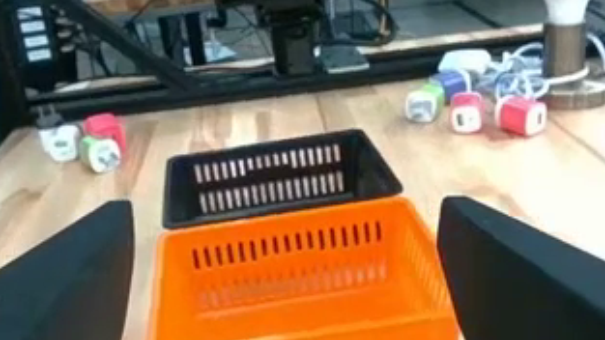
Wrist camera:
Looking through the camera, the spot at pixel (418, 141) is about 23.9 inches away.
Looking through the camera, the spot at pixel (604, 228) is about 17.7 inches away.
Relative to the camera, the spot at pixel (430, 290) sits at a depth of 13.8 inches.
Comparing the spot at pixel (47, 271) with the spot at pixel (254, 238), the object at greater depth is the spot at pixel (254, 238).
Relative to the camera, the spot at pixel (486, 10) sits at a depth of 187.9 inches.
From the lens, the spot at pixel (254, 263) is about 15.3 inches away.
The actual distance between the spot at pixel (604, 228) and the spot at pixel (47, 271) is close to 17.4 inches.
